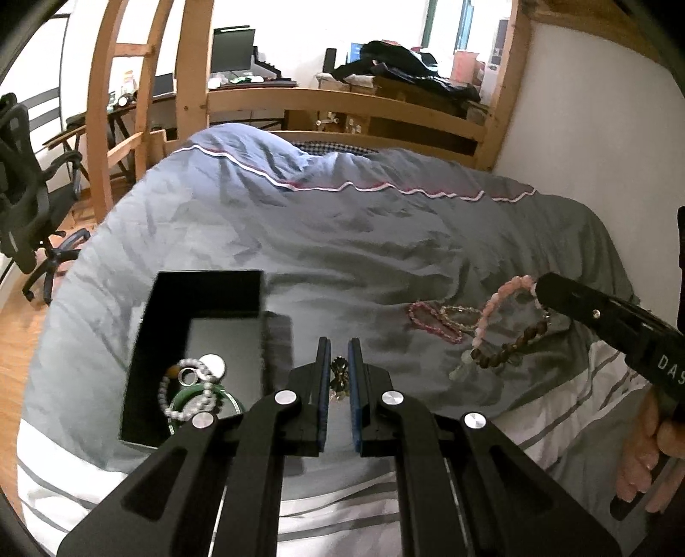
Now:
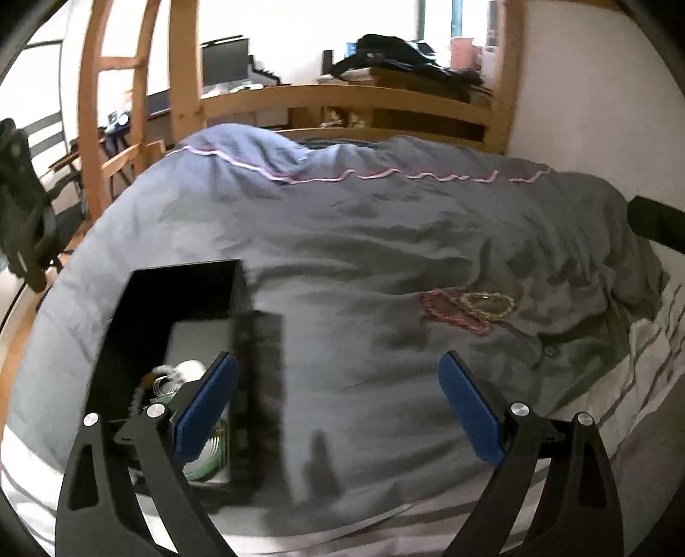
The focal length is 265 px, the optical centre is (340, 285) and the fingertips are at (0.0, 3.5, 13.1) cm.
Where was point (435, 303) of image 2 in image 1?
[418, 314]
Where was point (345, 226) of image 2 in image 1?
[343, 239]
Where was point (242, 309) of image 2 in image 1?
[261, 313]
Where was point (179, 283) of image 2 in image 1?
[201, 286]
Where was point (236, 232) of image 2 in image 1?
[245, 238]
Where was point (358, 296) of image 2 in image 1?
[353, 304]
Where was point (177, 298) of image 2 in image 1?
[196, 298]
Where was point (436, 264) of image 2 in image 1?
[421, 279]
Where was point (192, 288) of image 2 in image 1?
[213, 291]
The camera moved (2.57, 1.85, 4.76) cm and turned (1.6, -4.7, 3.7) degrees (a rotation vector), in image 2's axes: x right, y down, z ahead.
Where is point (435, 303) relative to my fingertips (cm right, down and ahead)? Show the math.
In image 1: (418, 314)
Lens distortion: small
With the camera's turn undone = (418, 314) rotated by (-1.6, 4.7, -3.7) degrees = (445, 316)
Shift in y = 316 - 303 = 13 px
Pixels from centre = 316 - 285 = 31 px
Depth = (focal length * move down - pixels from centre * move ahead) / shift = (265 * 1.85 - 31 * 4.76) / 13 = (490.25 - 147.56) / 13 = 342.69 / 13 = 26.4 cm
Right of the camera ~ 9.9 cm
Down from the camera ~ 1.9 cm
From the fingertips = (right, down, depth) - fingertips = (9.9, 1.9, 26.4) - (0.0, 3.5, 13.1) = (9.9, -1.6, 13.3) cm
Between the fingers? no
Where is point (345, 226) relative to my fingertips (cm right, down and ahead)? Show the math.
In image 1: (343, 239)
Lens distortion: small
With the camera's turn undone = (343, 239) rotated by (-1.6, 4.7, -3.7) degrees = (362, 246)
Shift in y = 246 - 226 = 20 px
Pixels from centre = 246 - 285 = -39 px
Depth = (focal length * move down - pixels from centre * move ahead) / shift = (265 * 1.85 - (-39) * 4.76) / 20 = (490.25 - (-185.64)) / 20 = 675.89 / 20 = 33.8 cm
Right of the camera = (x - centre x) * depth / focal length = (345 - 340) * 33.8 / 265 = 0.6 cm
Down from the camera = (y - centre y) * depth / focal length = (226 - 285) * 33.8 / 265 = -7.5 cm
From the fingertips = (right, down, depth) - fingertips = (0.6, -7.5, 33.8) - (0.0, 3.5, 13.1) = (0.6, -11.0, 20.7) cm
Between the fingers? no
